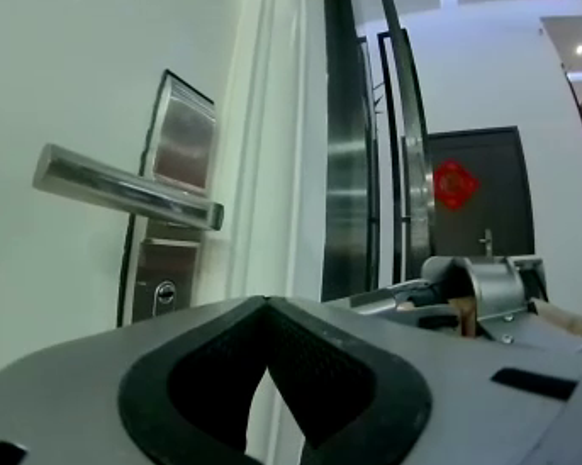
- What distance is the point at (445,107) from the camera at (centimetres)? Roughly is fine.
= 315
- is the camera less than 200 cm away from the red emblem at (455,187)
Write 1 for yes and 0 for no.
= 0
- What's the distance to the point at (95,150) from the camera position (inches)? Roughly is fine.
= 6
